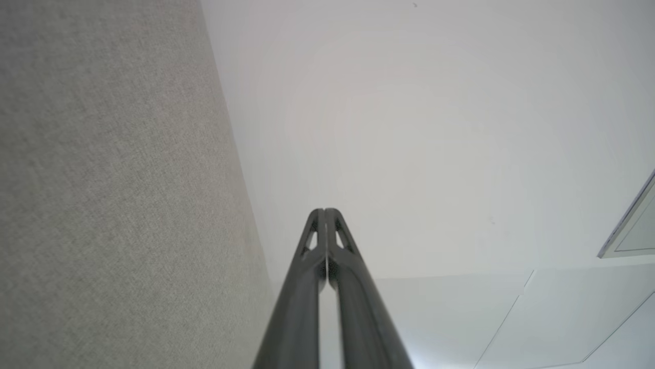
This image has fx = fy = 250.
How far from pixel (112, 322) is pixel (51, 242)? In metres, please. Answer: about 0.067 m
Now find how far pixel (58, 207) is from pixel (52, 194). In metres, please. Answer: about 0.007 m
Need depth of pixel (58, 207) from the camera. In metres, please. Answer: about 0.125 m
